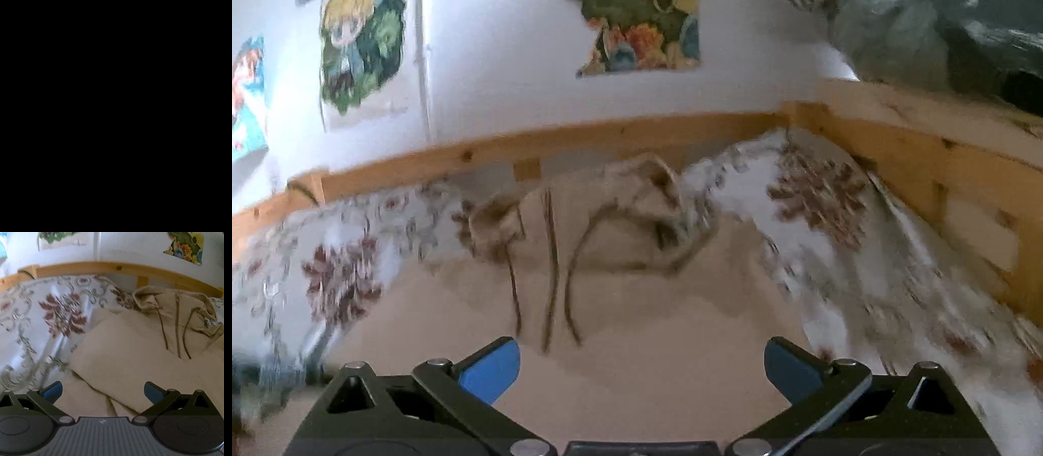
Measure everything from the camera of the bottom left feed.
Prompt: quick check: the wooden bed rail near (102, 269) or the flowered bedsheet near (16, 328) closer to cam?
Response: The flowered bedsheet.

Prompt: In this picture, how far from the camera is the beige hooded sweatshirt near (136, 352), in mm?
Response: ~302 millimetres.

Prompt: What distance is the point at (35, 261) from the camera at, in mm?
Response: ~460 millimetres.

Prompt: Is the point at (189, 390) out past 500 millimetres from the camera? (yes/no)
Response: No.

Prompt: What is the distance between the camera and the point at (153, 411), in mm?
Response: ~66 millimetres.

